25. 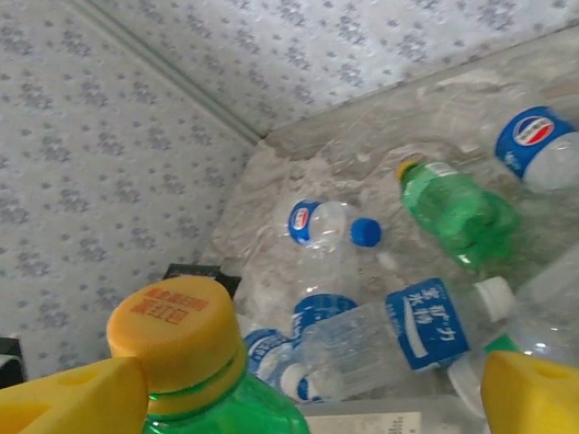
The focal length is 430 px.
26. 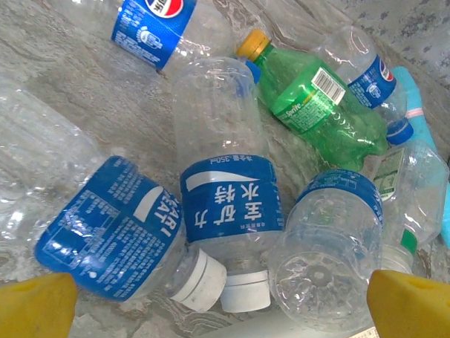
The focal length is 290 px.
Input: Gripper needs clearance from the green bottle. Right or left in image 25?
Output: left
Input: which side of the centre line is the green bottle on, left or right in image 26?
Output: right
